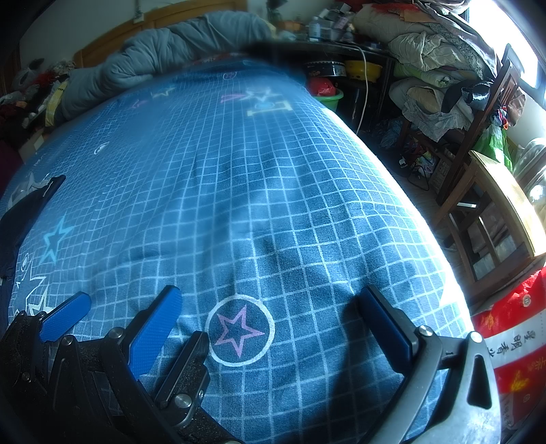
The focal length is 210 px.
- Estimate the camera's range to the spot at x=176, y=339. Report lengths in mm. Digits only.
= 120
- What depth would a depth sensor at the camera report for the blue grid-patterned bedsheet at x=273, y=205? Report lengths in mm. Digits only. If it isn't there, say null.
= 183
